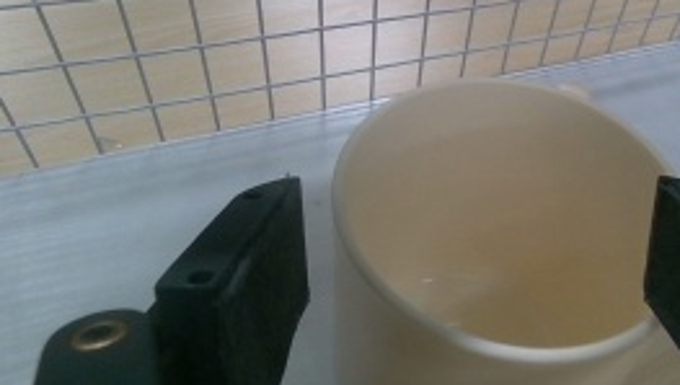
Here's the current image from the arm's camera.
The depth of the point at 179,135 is 0.287 metres.
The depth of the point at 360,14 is 0.367 metres.
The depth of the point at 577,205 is 0.165 metres.
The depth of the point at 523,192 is 0.176 metres.
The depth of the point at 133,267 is 0.222 metres.
